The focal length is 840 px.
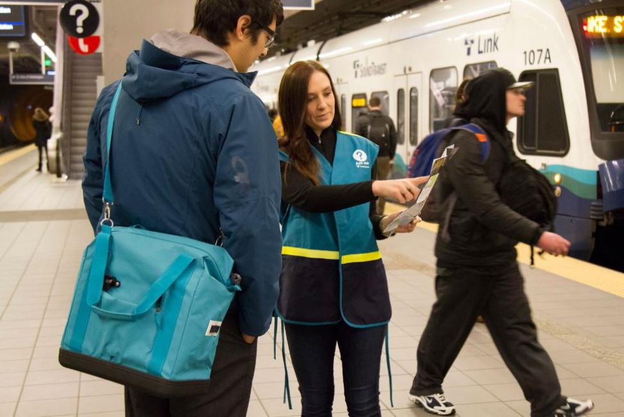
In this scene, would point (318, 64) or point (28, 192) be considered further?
point (28, 192)

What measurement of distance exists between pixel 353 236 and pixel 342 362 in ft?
1.53

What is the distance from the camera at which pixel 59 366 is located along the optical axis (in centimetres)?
502

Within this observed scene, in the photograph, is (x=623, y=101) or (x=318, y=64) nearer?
(x=318, y=64)

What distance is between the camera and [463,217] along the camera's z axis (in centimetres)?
390

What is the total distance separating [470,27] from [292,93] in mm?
7540

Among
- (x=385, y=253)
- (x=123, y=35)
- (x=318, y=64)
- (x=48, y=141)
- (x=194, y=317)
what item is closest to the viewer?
(x=194, y=317)

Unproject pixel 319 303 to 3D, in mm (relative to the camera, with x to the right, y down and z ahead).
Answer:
(25, 340, 2986)

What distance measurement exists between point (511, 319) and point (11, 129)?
5124 centimetres

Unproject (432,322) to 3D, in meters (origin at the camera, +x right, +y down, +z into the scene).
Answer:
(0.60, 0.56, 4.12)

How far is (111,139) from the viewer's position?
2.20 m

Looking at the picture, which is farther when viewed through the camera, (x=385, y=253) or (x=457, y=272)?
(x=385, y=253)

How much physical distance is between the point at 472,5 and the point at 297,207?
7.69 metres

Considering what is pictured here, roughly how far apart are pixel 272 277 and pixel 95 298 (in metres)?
0.43

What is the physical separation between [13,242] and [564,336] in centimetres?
667

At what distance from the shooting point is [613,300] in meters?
6.52

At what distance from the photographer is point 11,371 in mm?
4918

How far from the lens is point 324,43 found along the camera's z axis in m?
16.7

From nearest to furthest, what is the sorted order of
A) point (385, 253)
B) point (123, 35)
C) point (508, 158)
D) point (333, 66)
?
point (508, 158) < point (123, 35) < point (385, 253) < point (333, 66)

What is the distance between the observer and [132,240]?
2.05 metres

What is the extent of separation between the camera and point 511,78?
154 inches

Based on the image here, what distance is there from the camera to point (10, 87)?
51.9 m

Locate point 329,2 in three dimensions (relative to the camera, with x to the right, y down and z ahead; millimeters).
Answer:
(457, -5454, 22078)
